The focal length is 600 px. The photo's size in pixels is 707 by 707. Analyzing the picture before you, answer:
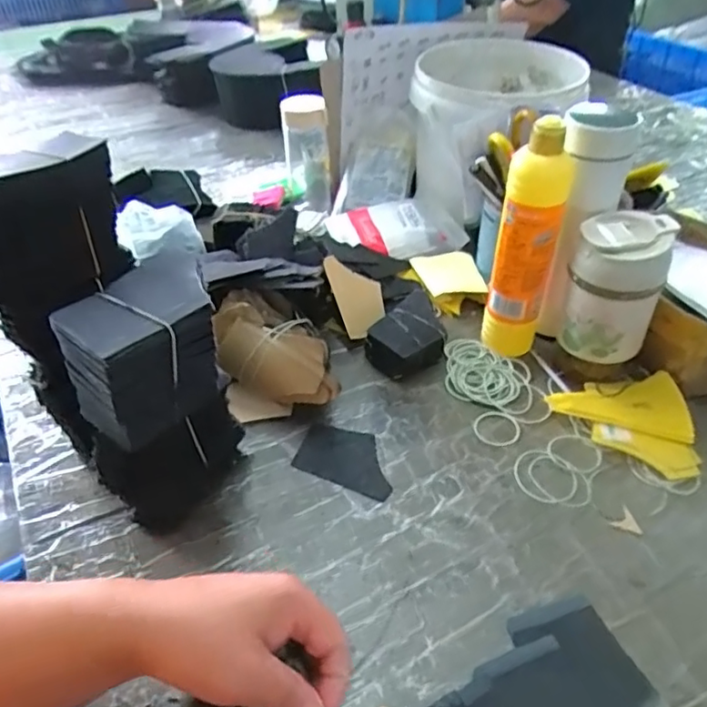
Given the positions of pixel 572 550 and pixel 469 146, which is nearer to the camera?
pixel 572 550

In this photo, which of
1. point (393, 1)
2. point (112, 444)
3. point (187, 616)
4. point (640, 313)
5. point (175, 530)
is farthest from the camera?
point (393, 1)

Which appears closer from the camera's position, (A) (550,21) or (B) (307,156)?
(B) (307,156)

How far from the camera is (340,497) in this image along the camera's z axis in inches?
19.68

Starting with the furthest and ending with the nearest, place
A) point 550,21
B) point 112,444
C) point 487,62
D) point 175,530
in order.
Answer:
1. point 550,21
2. point 487,62
3. point 175,530
4. point 112,444

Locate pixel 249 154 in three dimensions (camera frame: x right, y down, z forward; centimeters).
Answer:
(-17.7, -33.9, 102.9)

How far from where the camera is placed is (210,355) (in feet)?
1.367

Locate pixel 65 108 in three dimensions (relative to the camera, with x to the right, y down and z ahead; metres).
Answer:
(-0.536, -0.455, 1.124)

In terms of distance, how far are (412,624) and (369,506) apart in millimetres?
103

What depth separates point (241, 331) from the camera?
1.767ft

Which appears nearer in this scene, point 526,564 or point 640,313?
point 526,564

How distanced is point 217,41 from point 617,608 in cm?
122.4

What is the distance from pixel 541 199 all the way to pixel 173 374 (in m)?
0.343

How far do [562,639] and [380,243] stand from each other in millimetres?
492

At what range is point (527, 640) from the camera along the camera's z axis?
0.405 meters

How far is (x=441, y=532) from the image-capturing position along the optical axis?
47.2 centimetres

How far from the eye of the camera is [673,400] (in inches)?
21.61

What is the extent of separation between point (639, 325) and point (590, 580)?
0.232 metres

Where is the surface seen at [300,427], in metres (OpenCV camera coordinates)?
(-0.049, 0.069, 0.556)

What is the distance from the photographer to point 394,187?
800 millimetres

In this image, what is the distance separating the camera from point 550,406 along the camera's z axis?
0.561 meters

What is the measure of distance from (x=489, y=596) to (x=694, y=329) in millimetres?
306

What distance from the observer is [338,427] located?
1.832 feet
